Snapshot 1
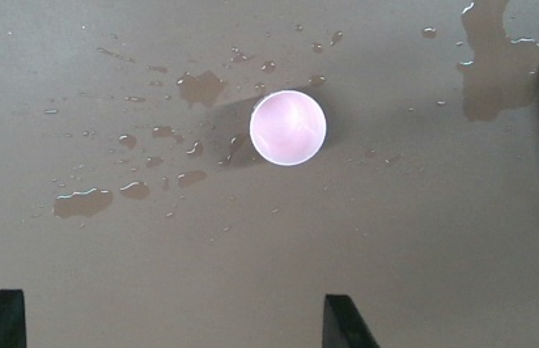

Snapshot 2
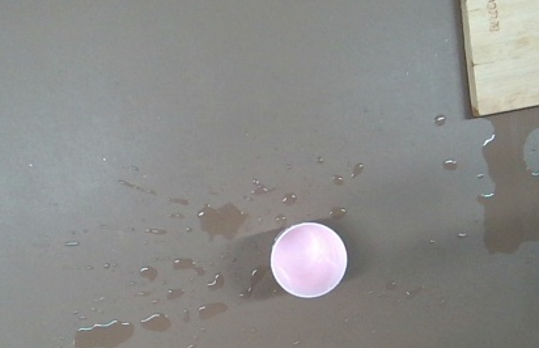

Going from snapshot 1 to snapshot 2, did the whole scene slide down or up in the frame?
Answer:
Down.
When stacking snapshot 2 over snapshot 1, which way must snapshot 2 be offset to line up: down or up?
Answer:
Up.
